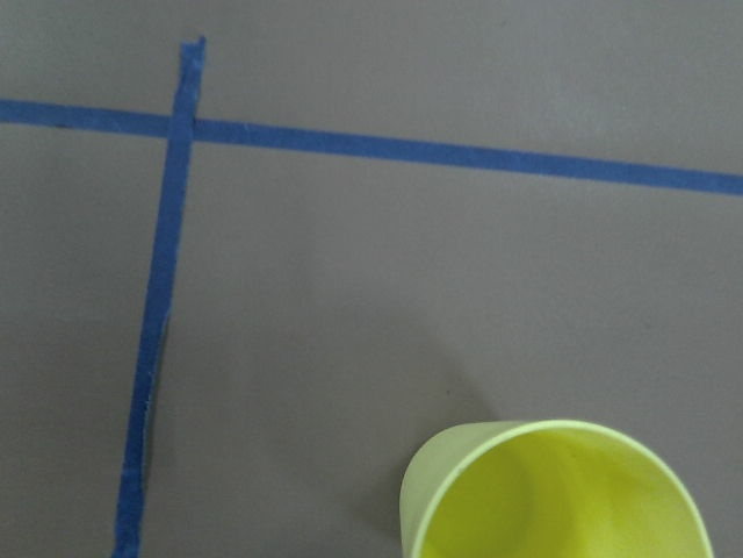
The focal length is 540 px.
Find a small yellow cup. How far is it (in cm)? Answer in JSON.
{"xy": [519, 508], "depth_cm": 20.6}
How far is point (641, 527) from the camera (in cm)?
16.5
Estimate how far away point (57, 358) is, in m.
0.203
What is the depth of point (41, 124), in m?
0.215
